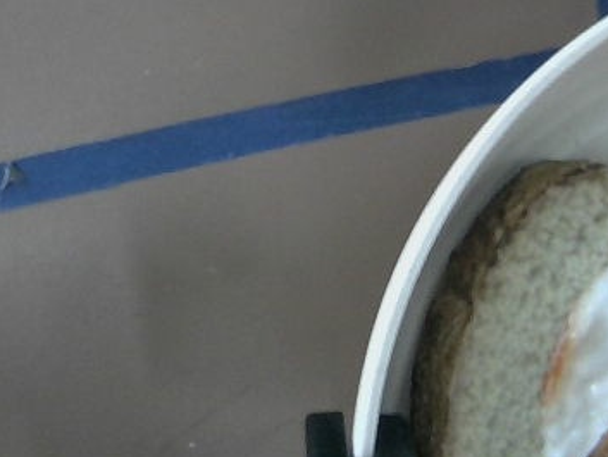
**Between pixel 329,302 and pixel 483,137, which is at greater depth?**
pixel 329,302

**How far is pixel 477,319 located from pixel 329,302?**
2.0 inches

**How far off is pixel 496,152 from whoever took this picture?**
6.3 inches

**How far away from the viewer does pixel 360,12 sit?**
7.7 inches

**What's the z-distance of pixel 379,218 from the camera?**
8.1 inches

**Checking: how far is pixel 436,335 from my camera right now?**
6.7 inches

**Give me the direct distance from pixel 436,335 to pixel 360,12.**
3.2 inches

